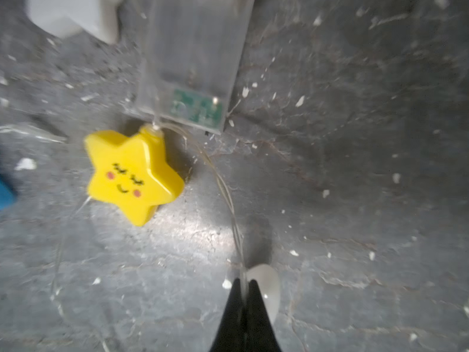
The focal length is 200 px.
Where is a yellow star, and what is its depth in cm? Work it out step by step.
Position in the image: (131, 178)
Edge pixels: (129, 137), (140, 226)
Size in the image = sqrt((140 - 129)**2 + (226 - 137)**2) = 90 px
True size ~ 5.3 cm
Depth = focal length * true size / size in the image = 200 * 5.3 / 90 = 11.8 cm
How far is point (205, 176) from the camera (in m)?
0.138
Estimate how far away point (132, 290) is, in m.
0.152
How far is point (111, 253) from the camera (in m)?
0.146
